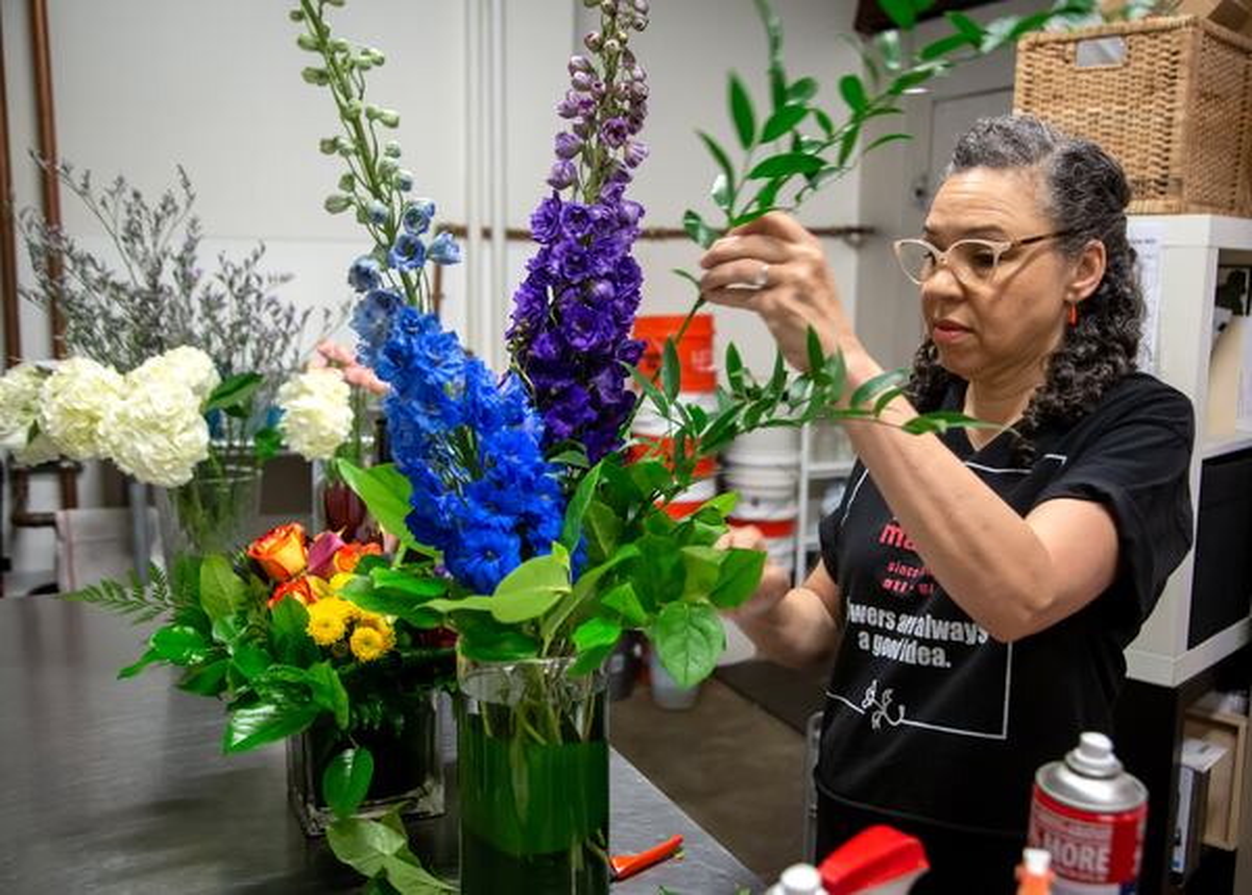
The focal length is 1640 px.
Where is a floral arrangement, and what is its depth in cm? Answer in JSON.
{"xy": [284, 645], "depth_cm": 133.8}
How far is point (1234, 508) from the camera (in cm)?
235.0
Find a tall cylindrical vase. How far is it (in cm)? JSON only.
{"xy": [209, 512], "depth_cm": 174.8}
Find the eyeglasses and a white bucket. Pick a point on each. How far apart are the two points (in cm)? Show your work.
Eyeglasses: pixel (960, 257), depth ≈ 162.1 cm
White bucket: pixel (762, 491), depth ≈ 362.4 cm
Offset across the image ≈ 28.6 cm
Depth offset = 362.4 - 162.1 = 200.3 cm
Total distance = √(offset across the image² + depth offset²) = √(28.6² + 200.3²) = 202.3 cm
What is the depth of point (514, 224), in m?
3.642
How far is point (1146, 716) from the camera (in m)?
2.269
